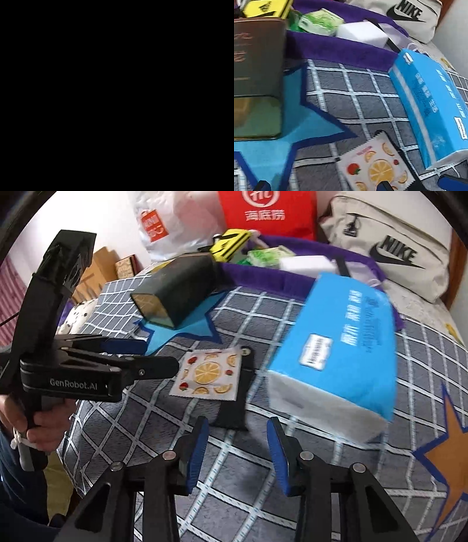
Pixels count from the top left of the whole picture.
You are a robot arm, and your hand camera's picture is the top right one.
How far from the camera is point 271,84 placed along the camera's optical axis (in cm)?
9.8

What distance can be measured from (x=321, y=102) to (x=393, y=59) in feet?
0.45

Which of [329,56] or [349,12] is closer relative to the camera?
[329,56]

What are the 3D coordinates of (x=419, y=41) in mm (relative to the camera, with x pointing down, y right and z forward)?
(-189, 227, 504)

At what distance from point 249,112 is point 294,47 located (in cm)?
12.3

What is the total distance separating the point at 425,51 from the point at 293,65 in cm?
38.7

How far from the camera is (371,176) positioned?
139 mm

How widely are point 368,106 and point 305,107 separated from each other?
0.250ft

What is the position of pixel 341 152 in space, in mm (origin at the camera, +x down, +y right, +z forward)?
(53, -8, 147)

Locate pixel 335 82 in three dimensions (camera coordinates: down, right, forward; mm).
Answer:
(-16, -19, 208)

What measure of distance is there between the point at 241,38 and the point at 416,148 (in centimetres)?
22.0

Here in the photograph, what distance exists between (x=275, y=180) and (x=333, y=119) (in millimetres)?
83

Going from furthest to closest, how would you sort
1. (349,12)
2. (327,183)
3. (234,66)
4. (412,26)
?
(412,26), (349,12), (327,183), (234,66)

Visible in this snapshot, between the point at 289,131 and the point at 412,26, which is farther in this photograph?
the point at 412,26

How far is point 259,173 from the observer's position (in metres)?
0.11

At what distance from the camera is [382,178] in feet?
0.46

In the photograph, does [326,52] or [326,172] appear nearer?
[326,172]

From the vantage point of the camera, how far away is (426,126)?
0.596ft

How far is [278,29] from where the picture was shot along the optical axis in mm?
146

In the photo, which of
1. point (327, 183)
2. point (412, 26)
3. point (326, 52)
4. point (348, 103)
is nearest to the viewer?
point (327, 183)

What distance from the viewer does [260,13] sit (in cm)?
20.1

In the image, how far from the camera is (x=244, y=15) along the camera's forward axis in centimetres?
19.5

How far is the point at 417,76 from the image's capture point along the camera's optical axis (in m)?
0.20
